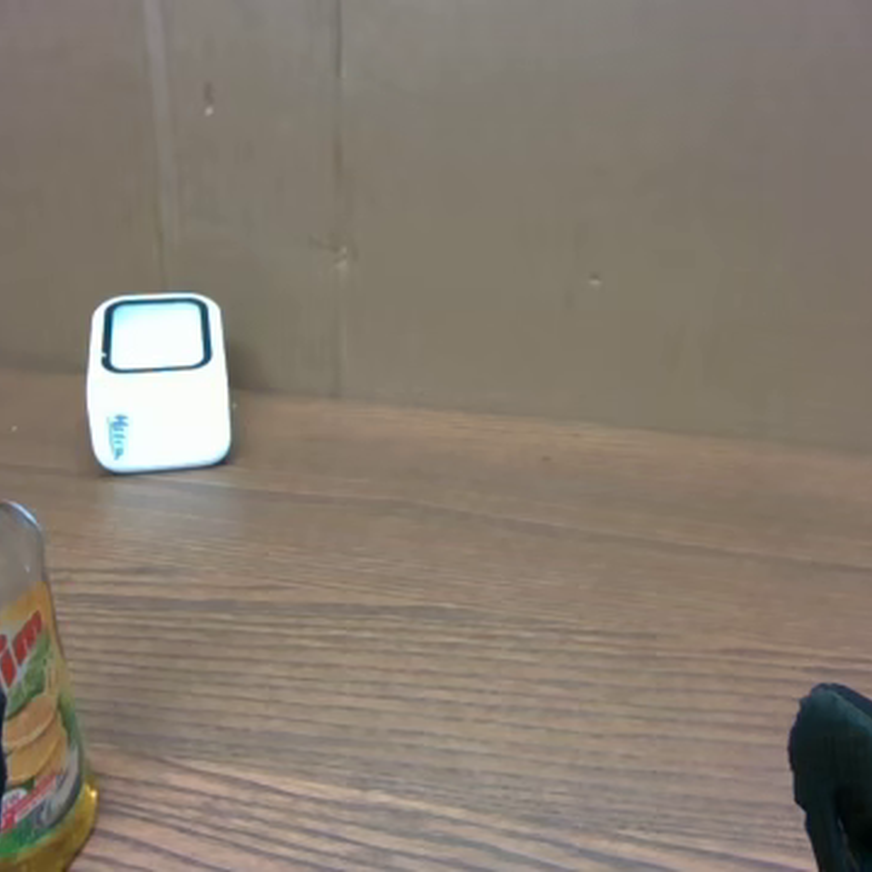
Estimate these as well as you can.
- gap fingertips the label @ [13, 655]: 18.2 cm
